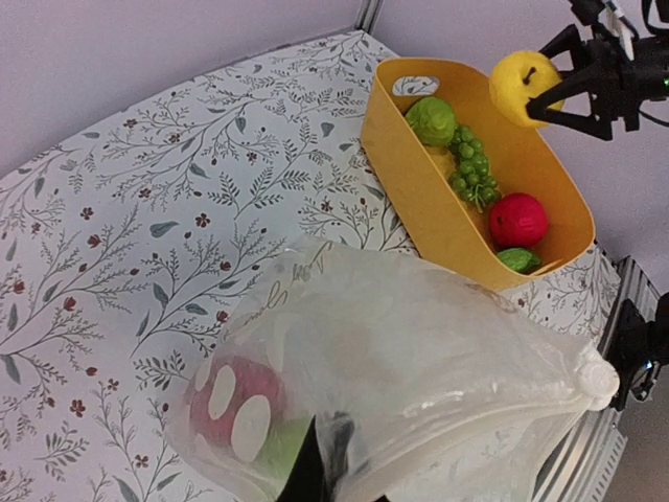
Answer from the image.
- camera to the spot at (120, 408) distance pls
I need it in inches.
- 10.4in
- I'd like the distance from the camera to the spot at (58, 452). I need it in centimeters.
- 22.6cm
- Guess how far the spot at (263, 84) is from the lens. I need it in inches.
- 19.5in
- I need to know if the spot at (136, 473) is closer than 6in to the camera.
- no
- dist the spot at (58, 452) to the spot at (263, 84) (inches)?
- 21.1in
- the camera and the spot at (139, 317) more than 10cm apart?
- yes
